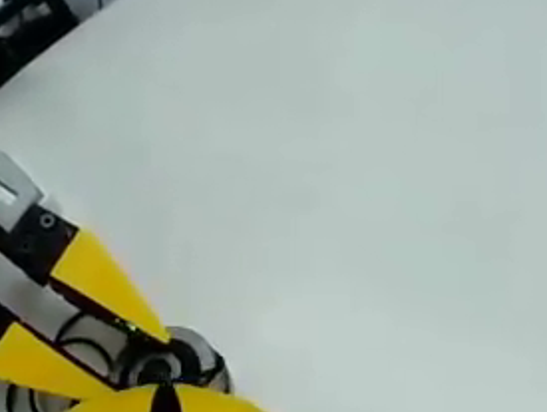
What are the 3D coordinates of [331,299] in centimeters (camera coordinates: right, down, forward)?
(2.3, 3.6, 16.1)

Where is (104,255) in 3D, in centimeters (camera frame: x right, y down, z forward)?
(-5.7, 1.8, 13.6)

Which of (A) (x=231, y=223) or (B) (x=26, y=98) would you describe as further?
(B) (x=26, y=98)

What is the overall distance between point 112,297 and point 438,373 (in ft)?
0.375

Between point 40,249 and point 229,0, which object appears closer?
point 40,249

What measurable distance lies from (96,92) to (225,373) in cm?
31.9

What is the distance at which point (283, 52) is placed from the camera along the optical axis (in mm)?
307

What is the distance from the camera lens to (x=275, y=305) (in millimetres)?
165

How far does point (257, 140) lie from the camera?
241 millimetres

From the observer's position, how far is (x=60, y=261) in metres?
0.130

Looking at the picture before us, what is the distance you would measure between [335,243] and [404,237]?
3.0 centimetres

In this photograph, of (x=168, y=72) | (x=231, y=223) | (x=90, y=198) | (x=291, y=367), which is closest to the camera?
(x=291, y=367)

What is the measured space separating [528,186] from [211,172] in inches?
6.51

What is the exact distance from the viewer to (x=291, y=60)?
0.966ft

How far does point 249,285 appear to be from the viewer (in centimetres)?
17.5

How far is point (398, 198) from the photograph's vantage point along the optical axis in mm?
185

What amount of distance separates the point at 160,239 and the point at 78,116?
0.201 meters

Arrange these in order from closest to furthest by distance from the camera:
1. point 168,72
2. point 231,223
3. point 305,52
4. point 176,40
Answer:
point 231,223 → point 305,52 → point 168,72 → point 176,40

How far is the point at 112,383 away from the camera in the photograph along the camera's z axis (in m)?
0.124

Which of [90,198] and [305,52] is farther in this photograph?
[305,52]

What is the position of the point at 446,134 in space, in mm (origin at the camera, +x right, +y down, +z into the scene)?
(90, -34, 202)

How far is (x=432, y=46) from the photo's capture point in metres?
0.259

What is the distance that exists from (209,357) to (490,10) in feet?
1.012
